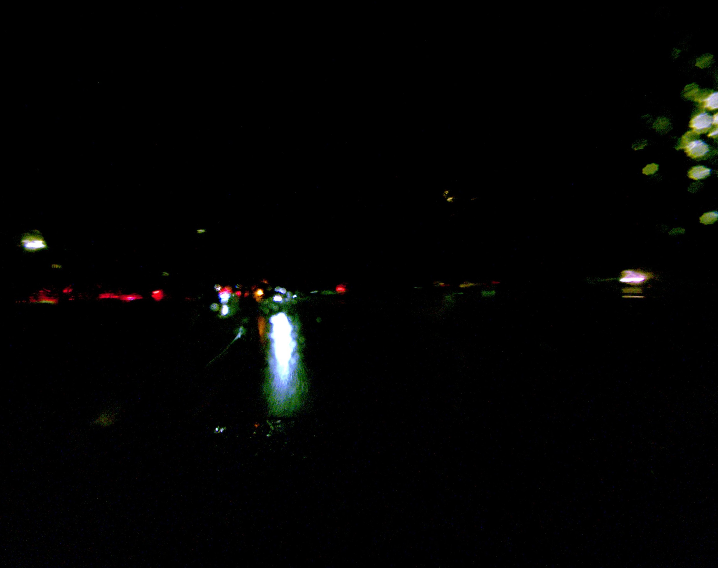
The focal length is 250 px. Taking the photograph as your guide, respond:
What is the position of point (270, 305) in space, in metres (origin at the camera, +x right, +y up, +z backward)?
(-5.63, -1.15, -15.78)

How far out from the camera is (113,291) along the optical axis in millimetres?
7862

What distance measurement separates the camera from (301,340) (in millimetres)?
7621

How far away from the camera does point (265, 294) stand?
1625 centimetres

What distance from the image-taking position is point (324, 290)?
33360 mm

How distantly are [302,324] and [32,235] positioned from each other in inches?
306

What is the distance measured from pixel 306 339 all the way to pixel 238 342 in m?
2.04

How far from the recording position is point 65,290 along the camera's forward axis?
6651mm

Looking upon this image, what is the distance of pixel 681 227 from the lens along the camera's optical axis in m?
35.0

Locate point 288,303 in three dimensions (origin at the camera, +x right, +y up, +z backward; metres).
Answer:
(-4.58, -1.07, -16.07)

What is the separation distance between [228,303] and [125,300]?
62.4 ft

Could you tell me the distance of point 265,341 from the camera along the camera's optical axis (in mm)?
7710

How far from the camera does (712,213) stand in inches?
1283

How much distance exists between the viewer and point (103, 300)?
8.39 metres

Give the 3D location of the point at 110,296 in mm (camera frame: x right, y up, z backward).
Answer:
(-7995, -323, -8081)

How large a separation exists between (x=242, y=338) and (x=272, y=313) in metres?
7.02

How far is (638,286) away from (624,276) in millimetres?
3926
